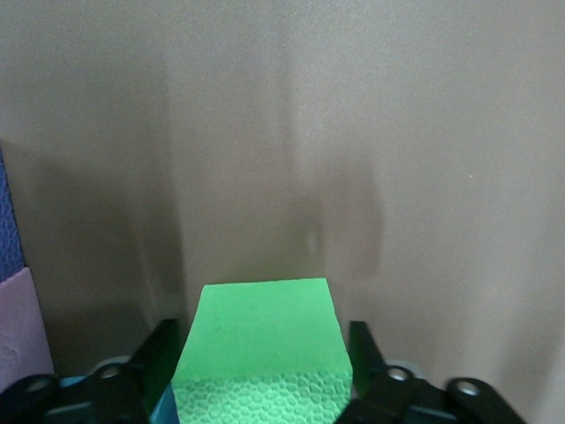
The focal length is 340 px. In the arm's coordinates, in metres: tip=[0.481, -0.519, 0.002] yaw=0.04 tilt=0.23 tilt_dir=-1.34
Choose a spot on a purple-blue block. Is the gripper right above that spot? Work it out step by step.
Purple-blue block: pixel (11, 247)
Where the gripper would land: (264, 330)
Offset right in the image ≈ -0.109 m
Offset up in the image ≈ 0.052 m
Image right, in the arm's axes = (cos(yaw), sin(yaw)) = (cos(0.04), sin(0.04)) = (0.999, 0.040)
Image up, in the arm's axes = (-sin(yaw), cos(yaw)) = (-0.040, 0.999)
Move = offset right × image right + offset up × image up = -0.109 × (0.999, 0.040) + 0.052 × (-0.040, 0.999) = (-0.111, 0.048) m
New position = tip + move = (0.481, -0.519) + (-0.111, 0.048) = (0.370, -0.471) m
Distance to move = √((-0.111)² + 0.048²) = 0.121 m
Lined up (within 0.02 m)? 0.121 ≥ 0.02, so no
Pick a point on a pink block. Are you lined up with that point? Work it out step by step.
Pink block: pixel (24, 348)
Where the gripper would land: (264, 330)
Offset right in the image ≈ -0.110 m
Offset up in the image ≈ 0.005 m (measured in the arm's xy plane; from this camera angle, the point appears below the landing spot)
Image right, in the arm's axes = (cos(yaw), sin(yaw)) = (cos(0.04), sin(0.04)) = (0.999, 0.040)
Image up, in the arm's axes = (-sin(yaw), cos(yaw)) = (-0.040, 0.999)
Move = offset right × image right + offset up × image up = -0.110 × (0.999, 0.040) + 0.005 × (-0.040, 0.999) = (-0.110, 0.001) m
New position = tip + move = (0.481, -0.519) + (-0.110, 0.001) = (0.371, -0.518) m
Distance to move = √((-0.110)² + 0.001²) = 0.110 m
Lined up (within 0.02 m)? 0.110 ≥ 0.02, so no
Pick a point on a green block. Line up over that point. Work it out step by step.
Green block: pixel (266, 359)
Where the gripper would land: (264, 330)
Offset right in the image ≈ 0.003 m
Offset up in the image ≈ 0.029 m (measured in the arm's xy plane; from this camera angle, the point appears below the landing spot)
Image right, in the arm's axes = (cos(yaw), sin(yaw)) = (cos(0.04), sin(0.04)) = (0.999, 0.040)
Image up, in the arm's axes = (-sin(yaw), cos(yaw)) = (-0.040, 0.999)
Move = offset right × image right + offset up × image up = 0.003 × (0.999, 0.040) + 0.029 × (-0.040, 0.999) = (0.002, 0.029) m
New position = tip + move = (0.481, -0.519) + (0.002, 0.029) = (0.483, -0.490) m
Distance to move = √(0.002² + 0.029²) = 0.029 m
Lined up to begin with (within 0.02 m)? 0.029 ≥ 0.02, so no
